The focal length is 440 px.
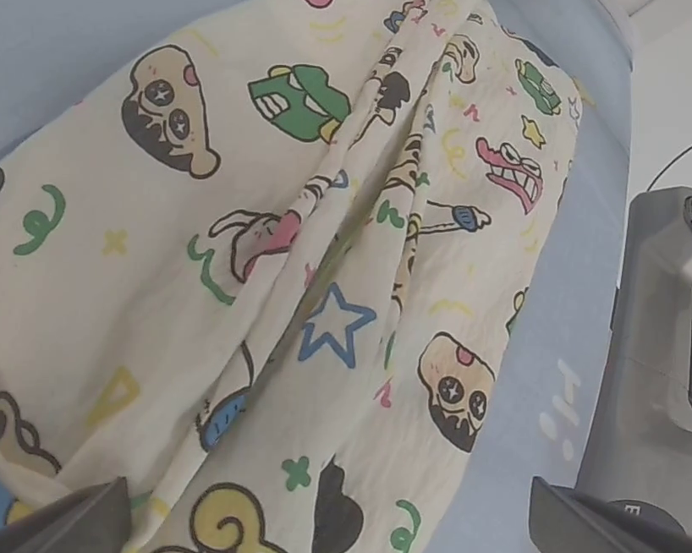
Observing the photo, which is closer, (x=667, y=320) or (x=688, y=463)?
(x=688, y=463)

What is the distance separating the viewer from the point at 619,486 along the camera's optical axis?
20.6cm

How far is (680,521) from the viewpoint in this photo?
0.171m

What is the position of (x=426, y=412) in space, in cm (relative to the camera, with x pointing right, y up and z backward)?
(2.9, -4.8, -15.0)

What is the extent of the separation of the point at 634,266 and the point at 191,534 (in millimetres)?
379

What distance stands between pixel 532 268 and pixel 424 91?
106 mm

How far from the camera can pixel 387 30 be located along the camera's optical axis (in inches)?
9.10

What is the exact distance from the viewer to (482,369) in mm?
171

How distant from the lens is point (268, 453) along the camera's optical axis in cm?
10.0

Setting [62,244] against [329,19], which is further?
[329,19]

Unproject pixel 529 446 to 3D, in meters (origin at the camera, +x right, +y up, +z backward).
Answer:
(0.086, -0.080, -0.191)

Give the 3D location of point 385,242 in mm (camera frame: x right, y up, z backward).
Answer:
(13, 11, -143)

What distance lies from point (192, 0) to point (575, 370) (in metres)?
0.274

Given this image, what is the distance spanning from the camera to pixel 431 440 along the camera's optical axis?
0.144 metres

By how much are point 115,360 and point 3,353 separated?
2.9 cm

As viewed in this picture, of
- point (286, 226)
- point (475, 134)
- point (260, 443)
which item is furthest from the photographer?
point (475, 134)

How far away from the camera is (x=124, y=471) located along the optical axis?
0.084 meters

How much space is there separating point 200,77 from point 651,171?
490mm

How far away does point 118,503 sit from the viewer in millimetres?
80

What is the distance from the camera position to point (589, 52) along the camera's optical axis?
45.5cm

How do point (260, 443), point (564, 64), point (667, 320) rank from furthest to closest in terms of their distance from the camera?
point (564, 64)
point (667, 320)
point (260, 443)

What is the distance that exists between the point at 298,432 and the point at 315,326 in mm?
30

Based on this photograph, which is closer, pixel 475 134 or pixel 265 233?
pixel 265 233
